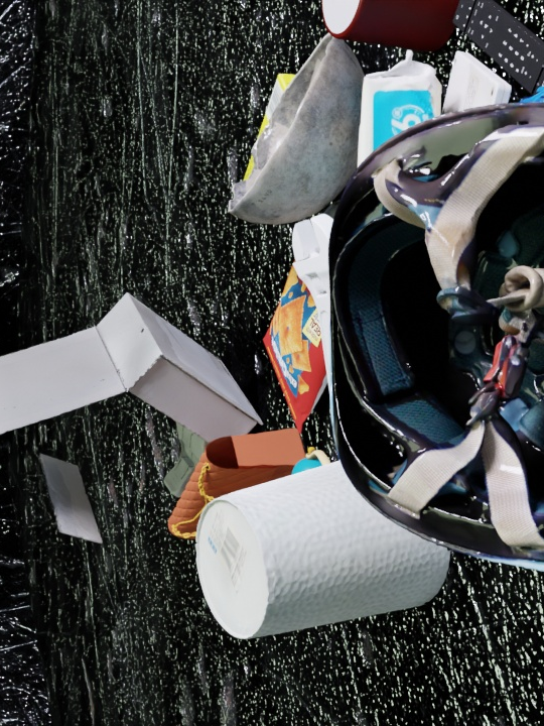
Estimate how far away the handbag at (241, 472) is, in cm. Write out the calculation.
Edge pixels: (168, 523), (299, 434)
Physical size ≈ 17.2 cm
Size in the image = √((299 − 168)² + (523 − 434)²) = 158 px
Focal length ≈ 920 px
Depth = focal length × physical size ÷ size in the image = 920 × 17.2 ÷ 158 = 100.2 cm
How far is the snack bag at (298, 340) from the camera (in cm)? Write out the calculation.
Edge pixels: (290, 269), (300, 431)
Physical size ≈ 16.0 cm
Size in the image = √((300 − 290)² + (431 − 269)²) = 162 px
Depth = focal length × physical size ÷ size in the image = 920 × 16.0 ÷ 162 = 90.9 cm
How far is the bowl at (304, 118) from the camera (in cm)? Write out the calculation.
Edge pixels: (341, 39), (258, 223)
Physical size ≈ 17.7 cm
Size in the image = √((341 − 258)² + (223 − 39)²) = 202 px
Depth = focal length × physical size ÷ size in the image = 920 × 17.7 ÷ 202 = 80.6 cm
